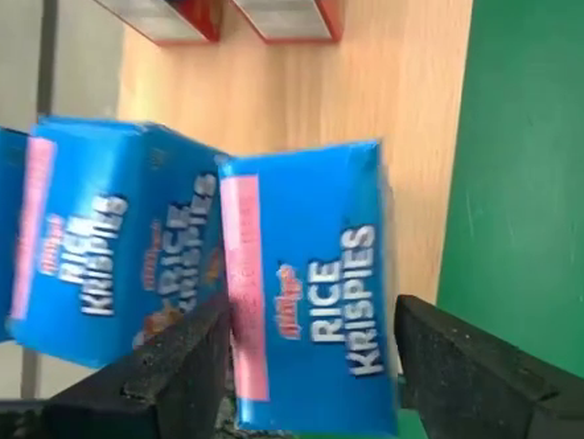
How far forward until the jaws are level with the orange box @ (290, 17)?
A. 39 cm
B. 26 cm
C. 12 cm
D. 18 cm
C
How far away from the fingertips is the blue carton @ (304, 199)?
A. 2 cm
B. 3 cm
B
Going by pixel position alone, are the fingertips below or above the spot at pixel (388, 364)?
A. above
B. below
A
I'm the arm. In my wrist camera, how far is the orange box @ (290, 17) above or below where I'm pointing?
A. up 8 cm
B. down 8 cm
A
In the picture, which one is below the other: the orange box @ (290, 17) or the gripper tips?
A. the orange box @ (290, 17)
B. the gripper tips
B
